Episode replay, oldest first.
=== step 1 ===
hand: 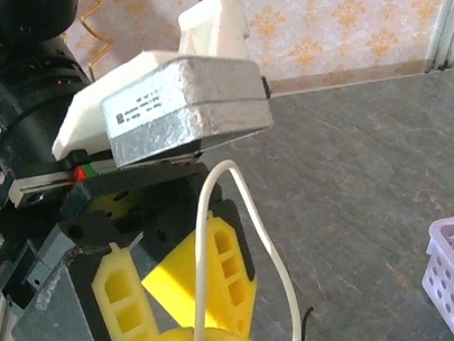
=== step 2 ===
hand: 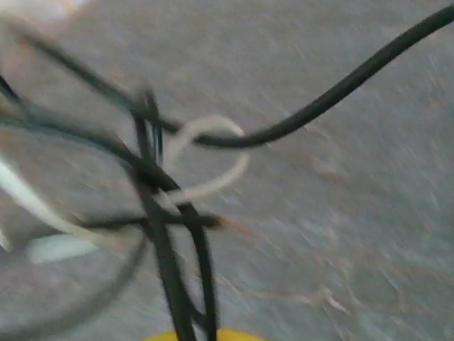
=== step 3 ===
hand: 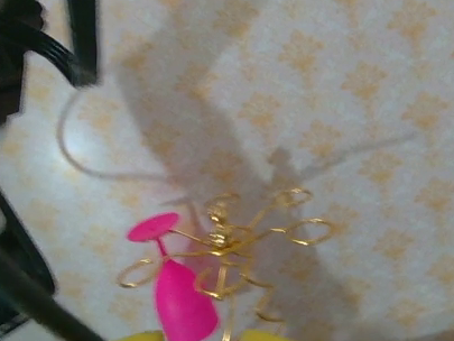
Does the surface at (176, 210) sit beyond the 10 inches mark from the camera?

Yep

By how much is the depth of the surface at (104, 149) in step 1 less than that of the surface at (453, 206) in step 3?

18.2 inches

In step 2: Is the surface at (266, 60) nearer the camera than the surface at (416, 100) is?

Nope

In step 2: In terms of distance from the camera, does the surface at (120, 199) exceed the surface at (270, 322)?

Yep

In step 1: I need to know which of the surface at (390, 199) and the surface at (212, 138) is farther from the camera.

The surface at (390, 199)

